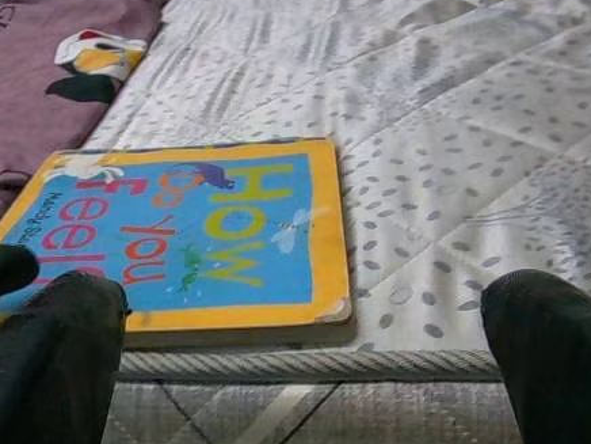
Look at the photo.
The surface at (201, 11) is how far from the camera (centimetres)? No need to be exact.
Somewhere near 63 centimetres.
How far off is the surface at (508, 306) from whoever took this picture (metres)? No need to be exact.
Estimated at 0.09 metres.
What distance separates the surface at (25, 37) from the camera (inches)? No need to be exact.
Looks like 22 inches.
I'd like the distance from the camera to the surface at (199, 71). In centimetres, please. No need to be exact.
Around 49 centimetres.
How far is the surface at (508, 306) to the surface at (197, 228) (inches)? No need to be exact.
approx 8 inches
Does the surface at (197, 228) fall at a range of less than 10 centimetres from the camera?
No
